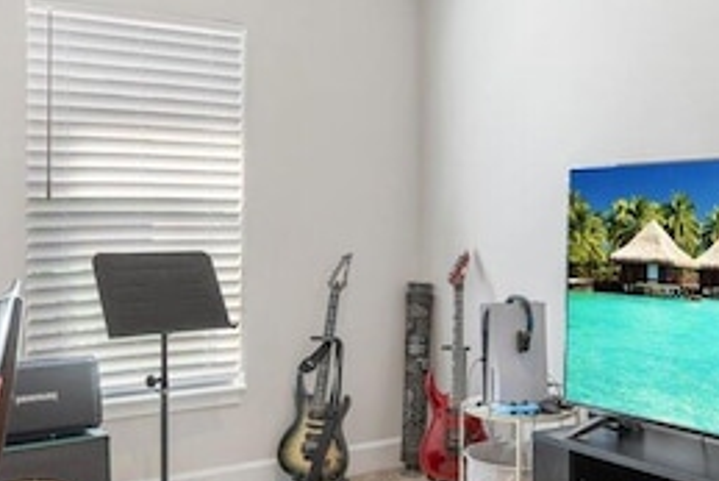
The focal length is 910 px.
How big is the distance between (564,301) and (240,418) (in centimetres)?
161

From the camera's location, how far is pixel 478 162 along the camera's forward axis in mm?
4230

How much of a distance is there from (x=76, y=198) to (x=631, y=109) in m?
2.28

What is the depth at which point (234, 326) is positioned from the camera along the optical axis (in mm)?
4152

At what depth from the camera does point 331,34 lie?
4.41 meters

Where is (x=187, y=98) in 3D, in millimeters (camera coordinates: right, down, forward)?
(-760, -632, 4079)

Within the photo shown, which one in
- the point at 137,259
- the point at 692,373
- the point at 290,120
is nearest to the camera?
the point at 692,373

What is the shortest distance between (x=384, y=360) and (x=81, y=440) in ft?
5.27

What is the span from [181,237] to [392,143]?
1.18 m

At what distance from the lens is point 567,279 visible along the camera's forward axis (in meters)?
3.33

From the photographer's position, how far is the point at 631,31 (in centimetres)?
340

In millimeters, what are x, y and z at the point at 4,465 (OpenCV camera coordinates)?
(-1235, 784, 3254)

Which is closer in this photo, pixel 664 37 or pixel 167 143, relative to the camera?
pixel 664 37

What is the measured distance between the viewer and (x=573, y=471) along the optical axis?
3152mm

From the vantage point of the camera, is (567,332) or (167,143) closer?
(567,332)

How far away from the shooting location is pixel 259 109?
4225mm

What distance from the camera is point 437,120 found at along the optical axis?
4.54m

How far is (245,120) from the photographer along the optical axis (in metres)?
4.19

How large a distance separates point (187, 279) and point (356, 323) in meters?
1.09

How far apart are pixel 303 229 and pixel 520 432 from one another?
1.49 metres

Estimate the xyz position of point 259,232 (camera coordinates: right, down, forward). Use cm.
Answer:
(-45, -4, 422)

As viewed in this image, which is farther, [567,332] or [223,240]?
[223,240]

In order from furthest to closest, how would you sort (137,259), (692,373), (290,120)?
(290,120), (137,259), (692,373)
